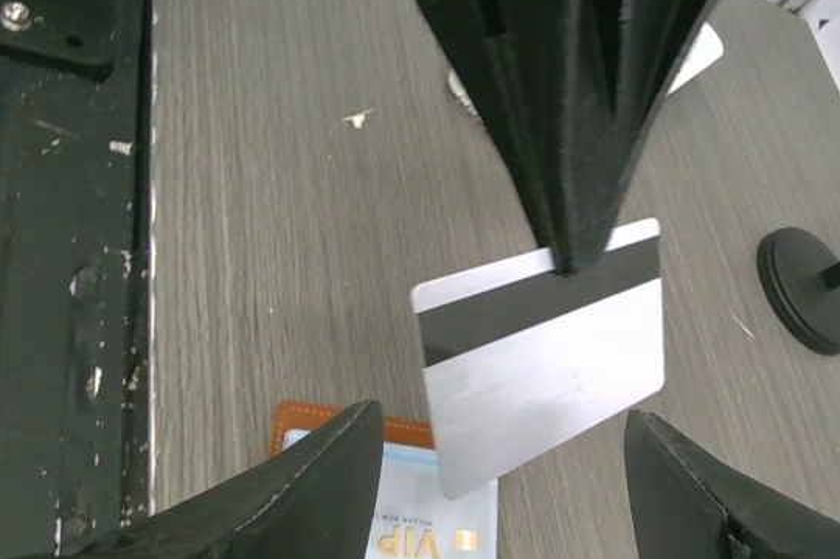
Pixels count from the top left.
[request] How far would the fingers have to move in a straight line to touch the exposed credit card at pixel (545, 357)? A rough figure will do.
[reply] Around 0.03 m, I'd say.
